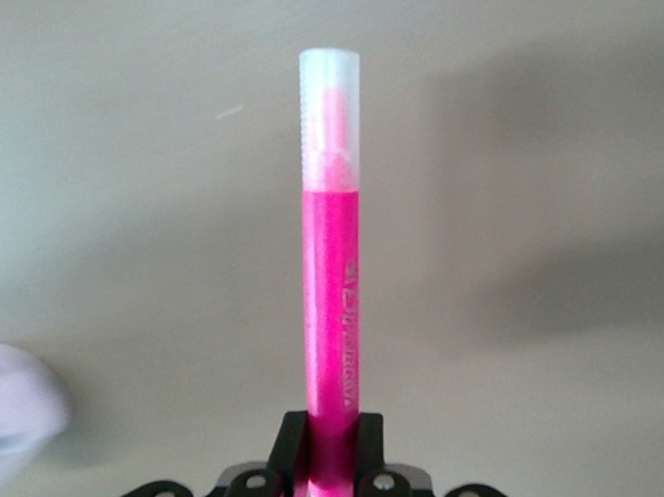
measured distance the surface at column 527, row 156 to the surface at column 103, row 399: 30cm
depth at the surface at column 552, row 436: 26cm
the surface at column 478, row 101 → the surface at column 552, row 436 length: 17cm
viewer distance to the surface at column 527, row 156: 21cm
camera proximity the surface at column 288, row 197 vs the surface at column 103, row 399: the surface at column 288, row 197
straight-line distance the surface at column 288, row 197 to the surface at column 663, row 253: 17cm
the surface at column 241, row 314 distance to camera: 29cm
